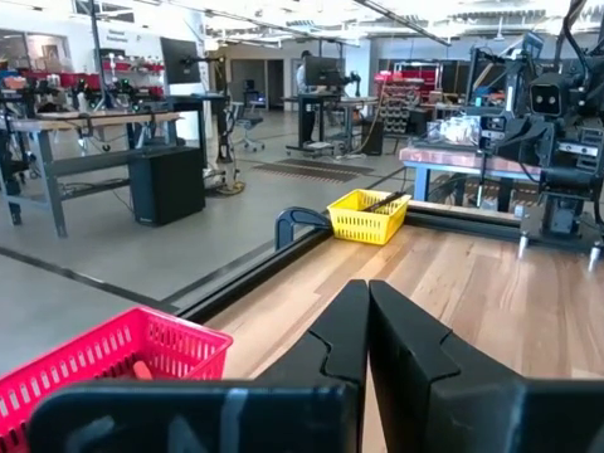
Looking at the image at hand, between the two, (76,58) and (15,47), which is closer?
(15,47)

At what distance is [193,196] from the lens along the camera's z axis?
144.67 inches

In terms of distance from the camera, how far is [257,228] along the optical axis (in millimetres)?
3343

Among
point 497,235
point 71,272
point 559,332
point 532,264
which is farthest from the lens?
point 71,272

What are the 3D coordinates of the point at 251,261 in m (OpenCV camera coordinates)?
(-0.329, 0.228, 2.718)

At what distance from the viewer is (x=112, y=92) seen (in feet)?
12.21

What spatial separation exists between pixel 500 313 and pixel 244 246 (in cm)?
258.0

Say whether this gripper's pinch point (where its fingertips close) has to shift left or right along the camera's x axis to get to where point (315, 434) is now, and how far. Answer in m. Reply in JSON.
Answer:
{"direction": "left", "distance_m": 0.018}

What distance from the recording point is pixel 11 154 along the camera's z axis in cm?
335.8

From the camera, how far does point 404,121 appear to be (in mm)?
5064

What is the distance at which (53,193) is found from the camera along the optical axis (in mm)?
3109

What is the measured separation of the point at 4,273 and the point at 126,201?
4.977ft

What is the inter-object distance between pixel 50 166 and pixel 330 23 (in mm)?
3452

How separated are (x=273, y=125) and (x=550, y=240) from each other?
5.49 m

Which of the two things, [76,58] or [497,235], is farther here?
[76,58]

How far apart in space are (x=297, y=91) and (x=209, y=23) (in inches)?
52.39

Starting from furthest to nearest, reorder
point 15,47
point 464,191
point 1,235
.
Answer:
point 15,47, point 1,235, point 464,191

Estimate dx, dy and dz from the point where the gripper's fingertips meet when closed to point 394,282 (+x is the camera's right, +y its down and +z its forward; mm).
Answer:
(108, 57, 442)

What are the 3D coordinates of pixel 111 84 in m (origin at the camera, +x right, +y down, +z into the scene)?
(-1.699, -1.268, 3.793)

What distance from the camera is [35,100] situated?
10.598 ft

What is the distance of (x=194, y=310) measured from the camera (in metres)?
0.46

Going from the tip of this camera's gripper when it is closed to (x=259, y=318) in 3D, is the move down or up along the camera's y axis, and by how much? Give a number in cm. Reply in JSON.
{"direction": "down", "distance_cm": 8.5}

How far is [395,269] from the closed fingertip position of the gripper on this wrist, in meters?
0.49

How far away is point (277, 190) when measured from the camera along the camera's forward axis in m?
4.35

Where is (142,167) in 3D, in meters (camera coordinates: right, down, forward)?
(-1.224, -0.453, 3.264)

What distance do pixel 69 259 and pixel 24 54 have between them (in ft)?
7.39

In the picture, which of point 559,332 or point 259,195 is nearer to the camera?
point 559,332
